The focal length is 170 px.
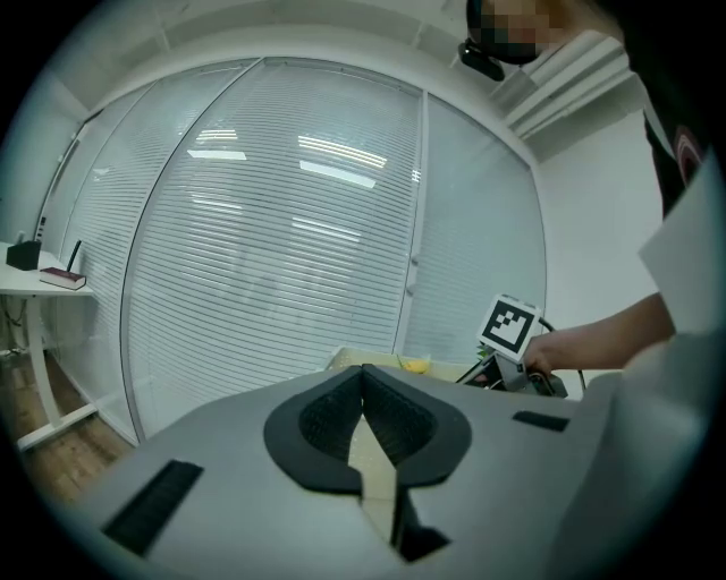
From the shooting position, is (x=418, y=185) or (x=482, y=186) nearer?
(x=418, y=185)

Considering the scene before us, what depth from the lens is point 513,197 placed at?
77.9 cm

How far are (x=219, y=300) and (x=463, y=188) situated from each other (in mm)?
1061

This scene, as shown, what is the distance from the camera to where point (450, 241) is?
625 mm

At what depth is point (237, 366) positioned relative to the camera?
0.426 m

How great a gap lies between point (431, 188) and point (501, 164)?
765 mm

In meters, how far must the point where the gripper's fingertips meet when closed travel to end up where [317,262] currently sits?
0.439

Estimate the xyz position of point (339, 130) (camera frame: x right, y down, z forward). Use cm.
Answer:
(-9.3, -62.8, 53.5)

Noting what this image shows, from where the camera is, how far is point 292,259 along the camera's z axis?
48.5cm

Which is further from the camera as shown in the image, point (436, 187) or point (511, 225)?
point (511, 225)

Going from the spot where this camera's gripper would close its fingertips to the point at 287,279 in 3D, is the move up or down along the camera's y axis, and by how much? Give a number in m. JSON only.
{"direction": "up", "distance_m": 0.079}

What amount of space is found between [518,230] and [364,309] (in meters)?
1.011

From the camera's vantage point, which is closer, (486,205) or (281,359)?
(281,359)

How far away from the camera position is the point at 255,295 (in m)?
0.454

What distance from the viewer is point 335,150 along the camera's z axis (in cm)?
52.8

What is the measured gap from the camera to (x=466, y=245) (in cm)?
64.4

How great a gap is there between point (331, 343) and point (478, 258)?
0.682 metres

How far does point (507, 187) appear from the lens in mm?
773

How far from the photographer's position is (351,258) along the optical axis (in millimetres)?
529

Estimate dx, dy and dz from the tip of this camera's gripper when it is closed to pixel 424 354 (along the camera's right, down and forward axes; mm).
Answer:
(213, 185, 462)

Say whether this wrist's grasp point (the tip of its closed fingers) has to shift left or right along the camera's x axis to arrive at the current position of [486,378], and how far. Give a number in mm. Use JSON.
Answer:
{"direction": "right", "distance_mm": 157}

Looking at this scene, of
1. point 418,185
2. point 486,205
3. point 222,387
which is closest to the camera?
point 222,387

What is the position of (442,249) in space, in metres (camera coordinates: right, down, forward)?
(0.306, -0.147, 0.613)

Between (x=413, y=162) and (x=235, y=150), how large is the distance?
701 millimetres

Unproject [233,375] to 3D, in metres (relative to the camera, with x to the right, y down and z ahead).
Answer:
(-0.402, 0.272, 0.420)

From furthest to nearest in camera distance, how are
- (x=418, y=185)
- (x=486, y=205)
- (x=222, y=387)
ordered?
(x=486, y=205) → (x=418, y=185) → (x=222, y=387)

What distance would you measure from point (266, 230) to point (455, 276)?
687mm
